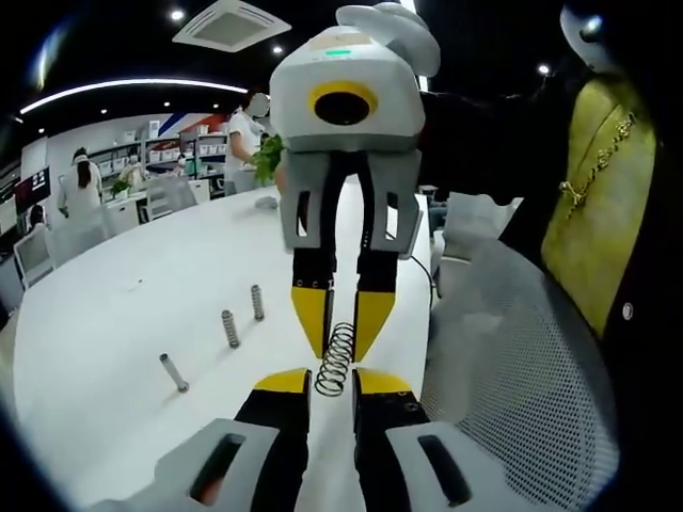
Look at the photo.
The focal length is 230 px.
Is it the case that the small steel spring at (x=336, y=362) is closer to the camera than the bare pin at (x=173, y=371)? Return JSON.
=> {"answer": true}
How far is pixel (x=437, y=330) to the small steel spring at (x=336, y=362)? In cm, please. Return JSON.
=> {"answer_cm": 26.7}
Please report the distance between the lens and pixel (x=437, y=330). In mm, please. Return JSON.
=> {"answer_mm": 334}
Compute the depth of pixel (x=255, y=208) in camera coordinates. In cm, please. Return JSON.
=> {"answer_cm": 98.2}
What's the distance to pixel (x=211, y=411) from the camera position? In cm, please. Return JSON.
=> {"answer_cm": 18.1}
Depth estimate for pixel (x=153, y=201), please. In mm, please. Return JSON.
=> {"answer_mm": 2055}
